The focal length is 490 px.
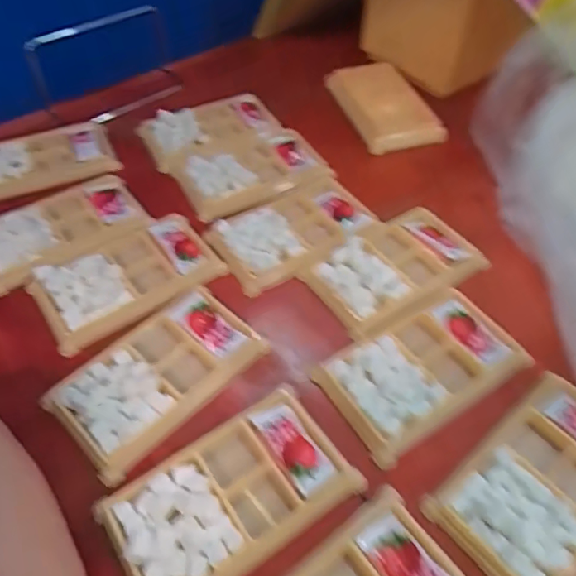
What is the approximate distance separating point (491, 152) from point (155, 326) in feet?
1.139

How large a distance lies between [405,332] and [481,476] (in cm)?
10.7

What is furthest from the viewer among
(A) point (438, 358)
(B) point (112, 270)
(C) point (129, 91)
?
(C) point (129, 91)

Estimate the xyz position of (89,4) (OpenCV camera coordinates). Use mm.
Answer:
(-186, -266, 463)

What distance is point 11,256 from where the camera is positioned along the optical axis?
40.2 cm

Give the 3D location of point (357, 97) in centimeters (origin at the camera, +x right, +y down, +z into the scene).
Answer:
(7.9, -21.6, 55.9)

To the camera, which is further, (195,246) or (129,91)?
(129,91)

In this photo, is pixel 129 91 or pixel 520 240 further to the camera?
pixel 129 91

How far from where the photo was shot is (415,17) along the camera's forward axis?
1.810 feet

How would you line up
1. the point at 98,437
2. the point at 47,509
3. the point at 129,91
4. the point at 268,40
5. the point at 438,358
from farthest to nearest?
the point at 268,40
the point at 129,91
the point at 438,358
the point at 98,437
the point at 47,509

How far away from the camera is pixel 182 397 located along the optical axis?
32.5cm

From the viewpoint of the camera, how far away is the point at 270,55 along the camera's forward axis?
703mm

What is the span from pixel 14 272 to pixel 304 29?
19.74 inches

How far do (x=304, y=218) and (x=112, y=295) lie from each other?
6.75 inches

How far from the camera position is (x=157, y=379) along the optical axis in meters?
0.330

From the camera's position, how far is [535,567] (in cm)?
26.3

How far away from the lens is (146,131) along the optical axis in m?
0.524

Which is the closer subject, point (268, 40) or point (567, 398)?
point (567, 398)

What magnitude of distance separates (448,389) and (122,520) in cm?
21.5

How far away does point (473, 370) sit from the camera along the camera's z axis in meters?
0.342

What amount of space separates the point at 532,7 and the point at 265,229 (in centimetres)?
31.9

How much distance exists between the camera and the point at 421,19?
1.791 ft

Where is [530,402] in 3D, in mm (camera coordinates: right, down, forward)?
(160, 76, 327)
